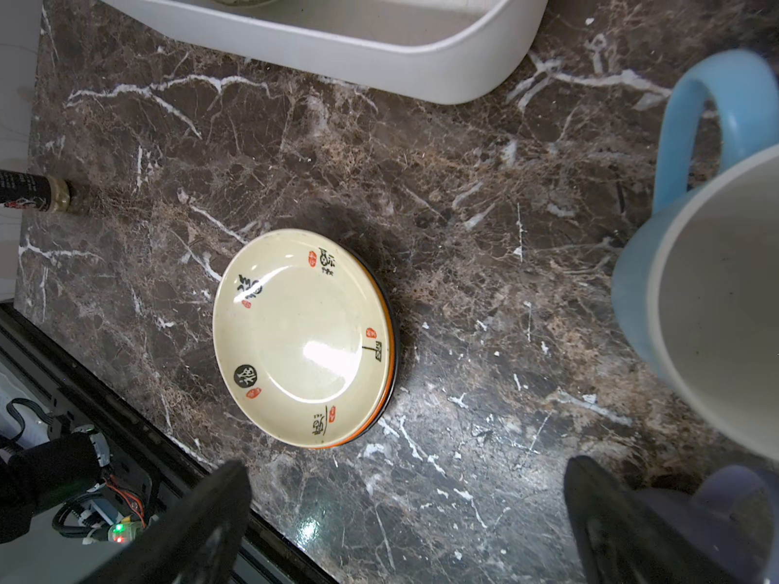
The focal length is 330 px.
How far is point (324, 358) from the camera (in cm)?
25.7
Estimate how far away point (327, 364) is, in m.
0.256
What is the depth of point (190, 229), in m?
0.317
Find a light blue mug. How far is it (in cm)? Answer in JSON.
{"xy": [744, 274], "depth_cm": 16.5}
